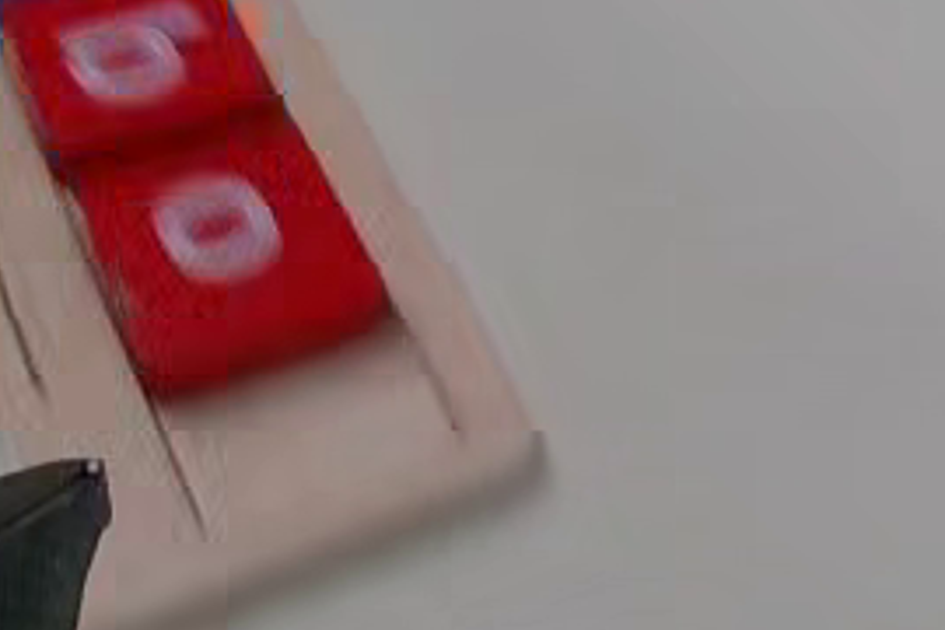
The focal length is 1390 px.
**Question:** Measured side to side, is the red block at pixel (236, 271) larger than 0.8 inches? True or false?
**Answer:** true

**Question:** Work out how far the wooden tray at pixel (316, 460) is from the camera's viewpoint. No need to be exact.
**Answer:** about 7 inches

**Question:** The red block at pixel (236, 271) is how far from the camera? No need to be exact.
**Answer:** about 7 inches

